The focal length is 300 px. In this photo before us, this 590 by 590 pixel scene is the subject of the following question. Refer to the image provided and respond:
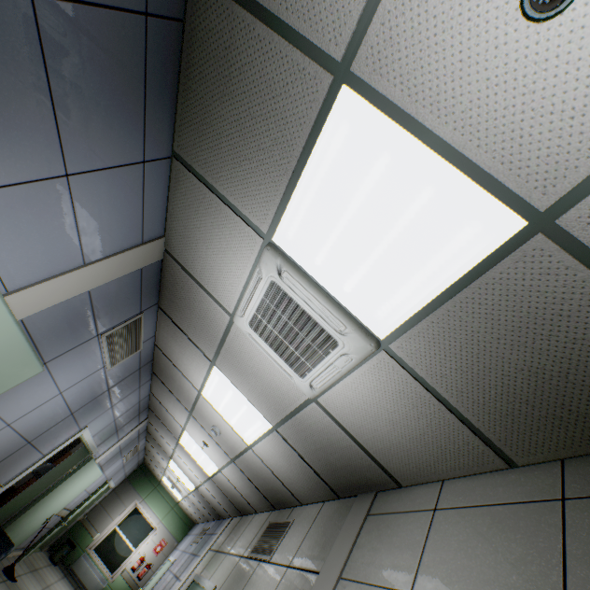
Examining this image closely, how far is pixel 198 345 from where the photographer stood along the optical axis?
346 cm

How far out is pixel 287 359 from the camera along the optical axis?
2.42m

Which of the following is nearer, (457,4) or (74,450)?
(457,4)

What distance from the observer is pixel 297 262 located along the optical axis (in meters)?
1.94

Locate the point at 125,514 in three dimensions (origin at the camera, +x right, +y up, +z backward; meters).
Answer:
(-6.03, -7.83, -10.60)

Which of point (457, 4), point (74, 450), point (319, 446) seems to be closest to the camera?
point (457, 4)

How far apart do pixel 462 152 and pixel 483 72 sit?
0.25 m

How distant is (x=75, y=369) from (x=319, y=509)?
314cm

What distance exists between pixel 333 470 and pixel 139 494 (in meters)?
11.5

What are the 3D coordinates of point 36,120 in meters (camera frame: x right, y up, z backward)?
(-1.25, 0.85, -1.45)

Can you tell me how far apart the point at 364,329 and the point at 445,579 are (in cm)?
133

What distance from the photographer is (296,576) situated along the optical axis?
270cm

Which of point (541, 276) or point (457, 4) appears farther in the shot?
point (541, 276)

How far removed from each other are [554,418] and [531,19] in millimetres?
1603

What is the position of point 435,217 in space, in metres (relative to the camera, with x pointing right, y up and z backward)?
(0.62, 0.34, -1.33)

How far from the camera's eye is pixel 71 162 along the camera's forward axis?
5.62 feet

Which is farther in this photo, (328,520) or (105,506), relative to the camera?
(105,506)

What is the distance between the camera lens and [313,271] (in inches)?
74.6

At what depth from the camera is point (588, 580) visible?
1.08 metres

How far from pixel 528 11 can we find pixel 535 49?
0.33 feet

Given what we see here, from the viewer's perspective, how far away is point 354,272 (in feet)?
5.62

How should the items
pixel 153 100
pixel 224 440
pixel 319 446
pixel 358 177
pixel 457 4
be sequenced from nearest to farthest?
pixel 457 4, pixel 358 177, pixel 153 100, pixel 319 446, pixel 224 440

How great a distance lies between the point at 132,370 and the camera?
175 inches
